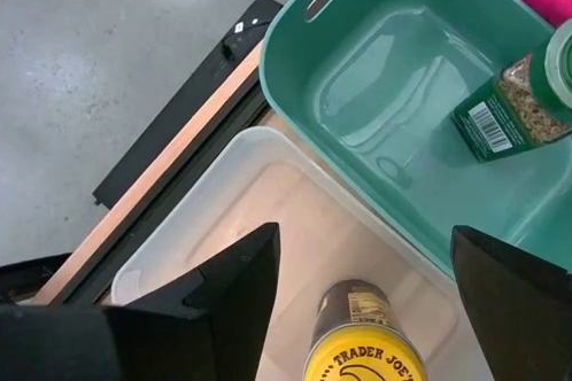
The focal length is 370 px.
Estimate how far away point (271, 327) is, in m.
0.250
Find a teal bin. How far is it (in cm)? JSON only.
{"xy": [391, 37], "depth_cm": 25.6}
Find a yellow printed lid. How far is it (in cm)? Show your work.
Pixel: (362, 352)
Edges: (311, 352), (416, 352)
Span in the image = 416 - 311 = 105 px
Real span ≈ 4.1 cm
Depth = focal length * real span / span in the image = 370 * 4.1 / 105 = 14.4 cm
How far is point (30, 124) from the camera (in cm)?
112.5
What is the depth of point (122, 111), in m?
1.120
